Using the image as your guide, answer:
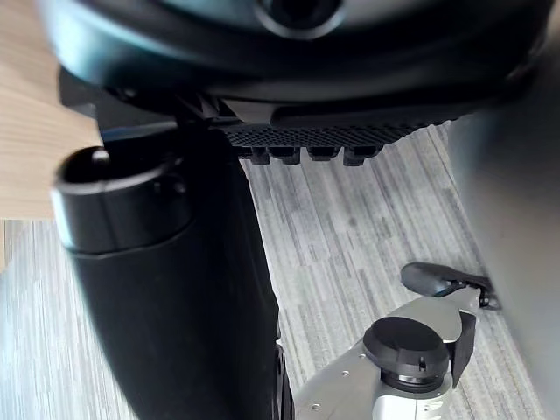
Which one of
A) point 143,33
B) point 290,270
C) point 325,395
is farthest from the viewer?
point 290,270

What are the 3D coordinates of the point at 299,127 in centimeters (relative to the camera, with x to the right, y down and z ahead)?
(0.4, -2.6, 7.7)

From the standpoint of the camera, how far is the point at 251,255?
6.6 centimetres

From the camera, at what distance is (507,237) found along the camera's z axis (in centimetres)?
8.0

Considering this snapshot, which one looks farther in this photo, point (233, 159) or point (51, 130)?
point (51, 130)

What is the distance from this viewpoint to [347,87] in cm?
6.2

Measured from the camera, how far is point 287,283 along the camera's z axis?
2.581 ft

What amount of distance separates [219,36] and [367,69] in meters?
0.031

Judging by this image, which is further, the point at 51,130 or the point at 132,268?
the point at 51,130

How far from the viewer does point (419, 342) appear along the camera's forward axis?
0.284m

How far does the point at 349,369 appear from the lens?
0.282 m

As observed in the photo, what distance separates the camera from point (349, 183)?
2.309 ft

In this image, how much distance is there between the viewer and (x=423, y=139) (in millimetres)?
615

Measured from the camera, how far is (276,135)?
86mm

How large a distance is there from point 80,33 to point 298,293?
763 mm

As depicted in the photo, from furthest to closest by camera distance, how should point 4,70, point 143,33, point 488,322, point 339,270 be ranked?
point 339,270
point 488,322
point 4,70
point 143,33

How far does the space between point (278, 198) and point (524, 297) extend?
749mm

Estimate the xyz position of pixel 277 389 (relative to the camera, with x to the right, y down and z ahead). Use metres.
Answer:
(-0.002, 0.050, 0.077)

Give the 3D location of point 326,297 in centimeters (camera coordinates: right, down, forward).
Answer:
(11.3, 22.0, 71.6)

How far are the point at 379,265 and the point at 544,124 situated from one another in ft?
2.058

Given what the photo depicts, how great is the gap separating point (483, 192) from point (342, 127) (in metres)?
0.049

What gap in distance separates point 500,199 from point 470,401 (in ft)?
2.185

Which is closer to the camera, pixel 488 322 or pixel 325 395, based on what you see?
pixel 325 395
